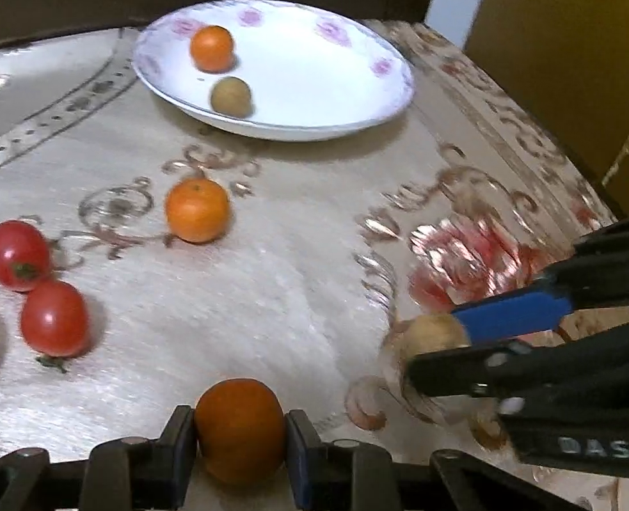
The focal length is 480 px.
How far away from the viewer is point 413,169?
0.285 meters

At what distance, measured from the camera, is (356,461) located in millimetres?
92

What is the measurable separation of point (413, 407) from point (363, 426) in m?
0.024

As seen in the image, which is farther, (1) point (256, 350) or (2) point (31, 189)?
(2) point (31, 189)

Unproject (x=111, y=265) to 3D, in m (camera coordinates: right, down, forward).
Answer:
(-0.090, 0.003, 0.198)

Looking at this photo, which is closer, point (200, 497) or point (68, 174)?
point (200, 497)

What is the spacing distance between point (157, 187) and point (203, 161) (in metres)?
0.032

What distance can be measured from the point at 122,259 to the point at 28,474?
0.140 metres

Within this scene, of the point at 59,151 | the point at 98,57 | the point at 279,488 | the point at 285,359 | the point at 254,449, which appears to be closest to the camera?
the point at 254,449

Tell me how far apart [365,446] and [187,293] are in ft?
0.395

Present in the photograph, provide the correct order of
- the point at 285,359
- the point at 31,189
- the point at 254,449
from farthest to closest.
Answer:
the point at 31,189 > the point at 285,359 > the point at 254,449

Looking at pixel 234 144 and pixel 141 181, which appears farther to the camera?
pixel 234 144

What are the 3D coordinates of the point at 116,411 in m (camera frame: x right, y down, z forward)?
(-0.071, 0.057, 0.156)

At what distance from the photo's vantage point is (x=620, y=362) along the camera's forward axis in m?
0.091

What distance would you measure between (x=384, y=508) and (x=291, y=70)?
308 millimetres

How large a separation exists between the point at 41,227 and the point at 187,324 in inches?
3.60

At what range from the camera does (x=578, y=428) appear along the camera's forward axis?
0.089 metres

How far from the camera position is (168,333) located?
18.3 centimetres

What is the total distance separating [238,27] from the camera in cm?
33.5

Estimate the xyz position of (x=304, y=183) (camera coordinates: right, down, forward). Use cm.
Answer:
(-0.5, -3.9, 25.7)

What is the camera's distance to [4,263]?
0.161m

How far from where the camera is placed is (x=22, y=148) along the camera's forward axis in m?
0.235

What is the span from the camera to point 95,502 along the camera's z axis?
0.218ft
